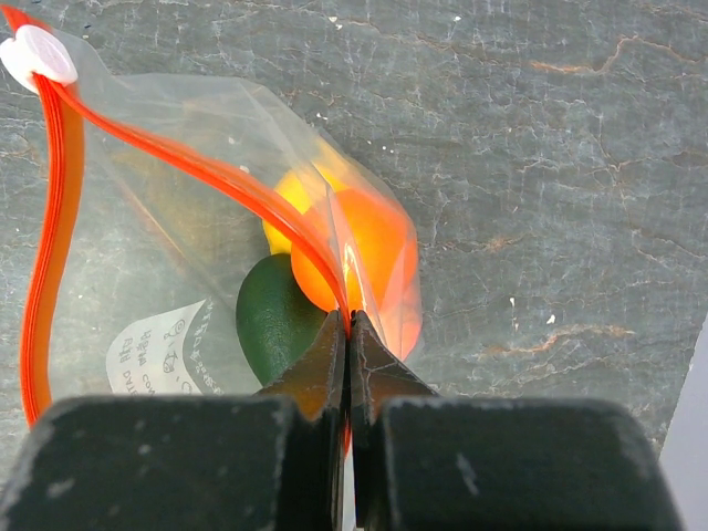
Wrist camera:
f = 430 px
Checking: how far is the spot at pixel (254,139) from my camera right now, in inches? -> 13.4 inches
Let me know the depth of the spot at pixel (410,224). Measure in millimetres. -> 374 millimetres
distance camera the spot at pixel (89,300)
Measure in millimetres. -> 322 millimetres
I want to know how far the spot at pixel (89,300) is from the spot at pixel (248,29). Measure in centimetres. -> 24.1 centimetres
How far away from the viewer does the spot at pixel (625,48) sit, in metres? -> 0.414 metres
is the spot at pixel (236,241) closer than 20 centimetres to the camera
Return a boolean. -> False
